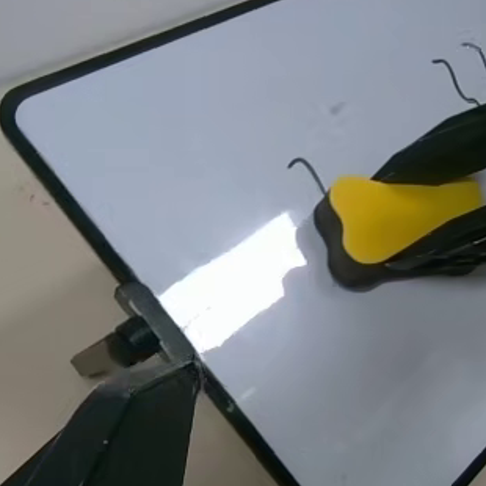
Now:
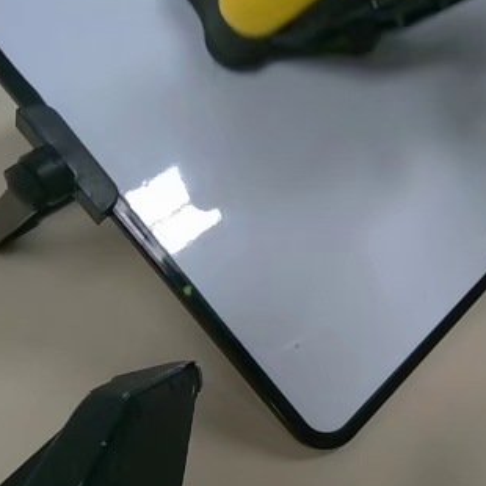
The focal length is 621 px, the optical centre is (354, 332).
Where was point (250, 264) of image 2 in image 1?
[305, 407]
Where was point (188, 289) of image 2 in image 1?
[251, 432]
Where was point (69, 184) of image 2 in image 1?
[155, 348]
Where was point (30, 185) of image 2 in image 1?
[123, 349]
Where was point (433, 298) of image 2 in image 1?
[473, 430]
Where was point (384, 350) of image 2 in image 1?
[427, 482]
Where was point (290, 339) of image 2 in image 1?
[340, 474]
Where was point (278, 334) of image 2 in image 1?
[329, 470]
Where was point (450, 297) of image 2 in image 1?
out of view
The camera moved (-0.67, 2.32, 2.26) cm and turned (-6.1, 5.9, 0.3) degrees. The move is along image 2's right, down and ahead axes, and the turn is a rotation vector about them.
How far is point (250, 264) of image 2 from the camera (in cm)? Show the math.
Match in image 1: (305, 407)
Lens distortion: small
Corrected for the turn = (305, 407) rotated by (6.1, -5.9, -0.3) degrees = (241, 341)
Shift in y = 341 - 264 = 77 px
Pixels from centre = 341 - 332 = 9 px
Depth = (focal length * move down - pixels from centre * move ahead) / shift = (621 * 2.32 - 9 * 2.26) / 77 = (1440.72 - 20.34) / 77 = 1420.38 / 77 = 18.4 cm
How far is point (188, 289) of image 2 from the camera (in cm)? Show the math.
Match in image 1: (251, 432)
Lens distortion: small
Corrected for the turn = (251, 432) rotated by (6.1, -5.9, -0.3) degrees = (186, 367)
Shift in y = 367 - 289 = 78 px
Pixels from centre = 367 - 332 = 35 px
Depth = (focal length * move down - pixels from centre * move ahead) / shift = (621 * 2.32 - 35 * 2.26) / 78 = (1440.72 - 79.1) / 78 = 1361.62 / 78 = 17.5 cm
